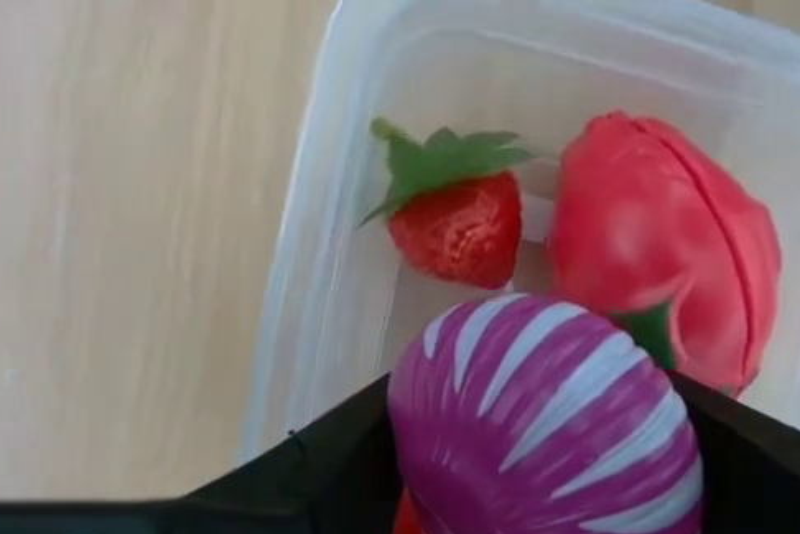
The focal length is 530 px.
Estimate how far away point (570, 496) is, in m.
0.067
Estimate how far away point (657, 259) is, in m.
0.104
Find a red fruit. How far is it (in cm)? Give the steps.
Position in the image: (672, 248)
Edge pixels: (559, 170), (772, 322)
Apparent span = √((772 - 559)² + (322 - 170)²) = 262 px
Real span ≈ 5.5 cm
Distance from the camera = focal length × real span / apparent span = 530 × 5.5 / 262 = 11.1 cm
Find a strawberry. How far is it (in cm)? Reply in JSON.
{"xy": [455, 216], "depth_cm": 9.8}
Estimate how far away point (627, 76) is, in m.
0.148
